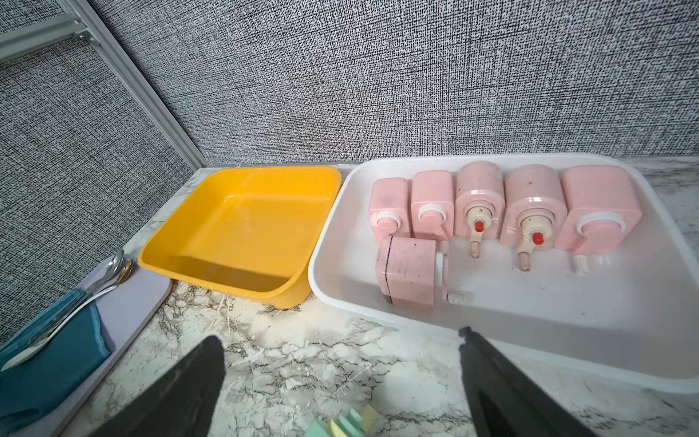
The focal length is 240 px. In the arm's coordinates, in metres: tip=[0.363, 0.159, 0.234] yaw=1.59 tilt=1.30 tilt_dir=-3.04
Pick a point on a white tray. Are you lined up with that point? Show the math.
White tray: pixel (529, 321)
Where the gripper would land if it went straight down: below the picture
Gap right in the picture ≈ 0.153 m
Gap up in the picture ≈ 0.089 m
Picture right, in the arm's axes = (cos(yaw), sin(yaw)) = (cos(1.59), sin(1.59)) = (-0.019, 1.000)
Picture up, in the arm's axes = (-sin(yaw), cos(yaw)) = (-1.000, -0.019)
Move = gap right * picture right + gap up * picture up = 0.153 * (-0.019, 1.000) + 0.089 * (-1.000, -0.019) = (-0.092, 0.151) m
New position = tip + move = (0.363, 0.159) + (-0.092, 0.151) = (0.271, 0.310) m
Length of the move = sqrt((-0.092)^2 + 0.151^2) = 0.177 m
Lined up (within 0.02 m)? 0.177 >= 0.02, so no
